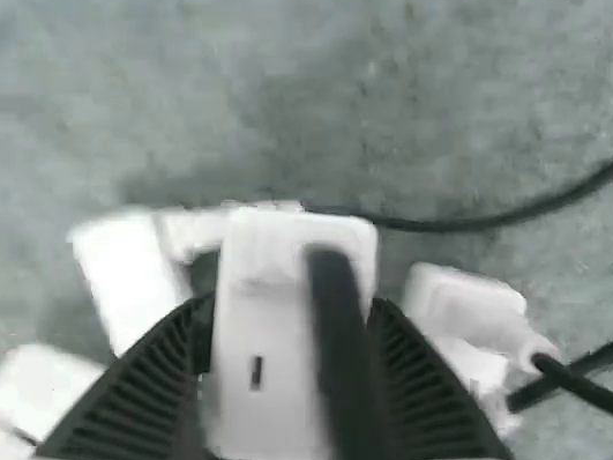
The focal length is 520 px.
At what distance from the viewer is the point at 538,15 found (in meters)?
0.164

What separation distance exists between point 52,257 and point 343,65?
11.1 centimetres

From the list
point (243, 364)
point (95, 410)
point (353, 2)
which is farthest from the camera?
point (353, 2)

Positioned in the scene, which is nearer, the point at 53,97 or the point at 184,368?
the point at 184,368

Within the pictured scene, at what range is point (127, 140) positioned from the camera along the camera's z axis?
0.542 ft

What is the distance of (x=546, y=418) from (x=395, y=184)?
0.092 metres

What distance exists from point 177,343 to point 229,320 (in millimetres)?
11

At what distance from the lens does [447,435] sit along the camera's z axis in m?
0.086

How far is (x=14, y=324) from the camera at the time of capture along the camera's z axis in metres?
0.168

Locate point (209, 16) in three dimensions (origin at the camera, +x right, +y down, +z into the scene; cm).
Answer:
(-3.1, -6.7, 16.5)

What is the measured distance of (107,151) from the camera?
16.5 cm

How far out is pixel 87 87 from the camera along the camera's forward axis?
0.543 feet

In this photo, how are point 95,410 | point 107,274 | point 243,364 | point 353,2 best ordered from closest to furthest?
point 95,410, point 243,364, point 107,274, point 353,2

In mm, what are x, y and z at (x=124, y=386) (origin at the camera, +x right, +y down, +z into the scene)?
(-32, 27, 91)

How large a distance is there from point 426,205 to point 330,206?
0.031 meters

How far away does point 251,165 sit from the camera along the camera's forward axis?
16.6cm

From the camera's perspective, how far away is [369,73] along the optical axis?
0.165 metres

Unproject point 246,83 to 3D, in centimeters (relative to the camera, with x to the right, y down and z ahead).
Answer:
(-1.9, -4.6, 16.5)

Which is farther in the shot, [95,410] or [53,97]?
[53,97]

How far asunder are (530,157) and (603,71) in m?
0.036

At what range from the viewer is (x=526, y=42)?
6.49 inches

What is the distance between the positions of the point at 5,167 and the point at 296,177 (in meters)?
0.093
